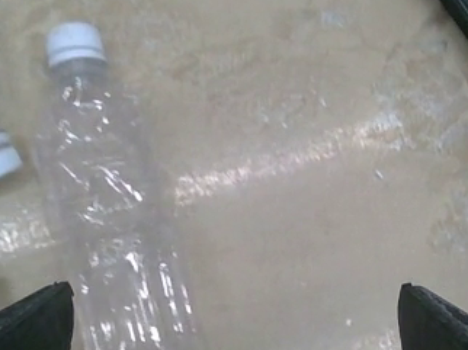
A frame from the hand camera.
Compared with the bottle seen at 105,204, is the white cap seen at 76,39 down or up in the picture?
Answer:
up
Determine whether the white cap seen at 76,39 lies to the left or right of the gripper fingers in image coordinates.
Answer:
left
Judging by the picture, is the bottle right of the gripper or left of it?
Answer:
left
